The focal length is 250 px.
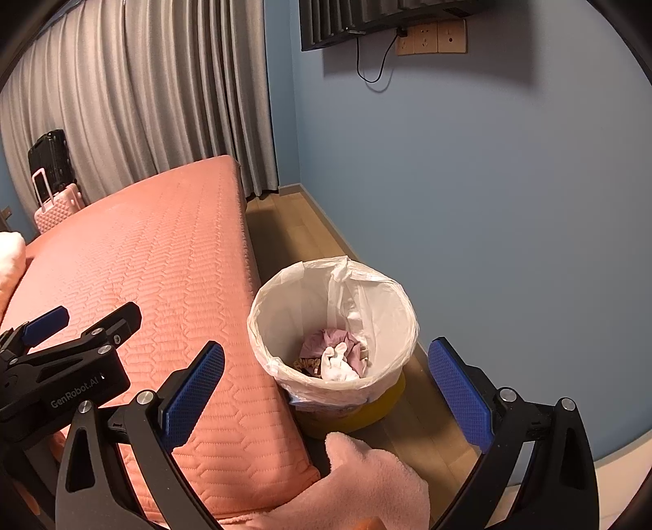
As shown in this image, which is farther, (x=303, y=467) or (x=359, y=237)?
(x=359, y=237)

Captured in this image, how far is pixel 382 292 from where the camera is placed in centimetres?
43.9

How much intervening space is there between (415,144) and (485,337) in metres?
0.54

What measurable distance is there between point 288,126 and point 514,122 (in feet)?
5.22

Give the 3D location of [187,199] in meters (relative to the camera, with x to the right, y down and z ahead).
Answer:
(-0.482, -0.257, 0.757)

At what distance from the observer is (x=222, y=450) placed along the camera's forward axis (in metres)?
0.24

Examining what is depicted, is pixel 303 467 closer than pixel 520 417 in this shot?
No

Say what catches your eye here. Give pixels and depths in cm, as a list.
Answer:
- trash bin (332, 346): 49.7 cm
- pink fluffy cloth (367, 485): 21.5 cm
- curtain (163, 102): 113.1 cm
- blue wall (509, 204): 38.7 cm
- wooden floor (310, 228): 150.6 cm

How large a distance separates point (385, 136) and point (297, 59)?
1.06 m

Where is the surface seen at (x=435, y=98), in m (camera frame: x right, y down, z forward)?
(0.259, -0.415, 0.450)

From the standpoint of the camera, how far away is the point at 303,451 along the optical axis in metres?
0.28

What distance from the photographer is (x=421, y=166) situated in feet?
1.99

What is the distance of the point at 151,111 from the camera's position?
1.11 meters

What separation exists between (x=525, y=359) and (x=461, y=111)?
568mm

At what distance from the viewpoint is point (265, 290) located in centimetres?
40.6

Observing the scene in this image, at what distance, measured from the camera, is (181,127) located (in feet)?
4.16

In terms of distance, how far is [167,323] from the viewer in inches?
14.78

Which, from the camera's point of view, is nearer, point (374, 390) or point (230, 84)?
point (374, 390)
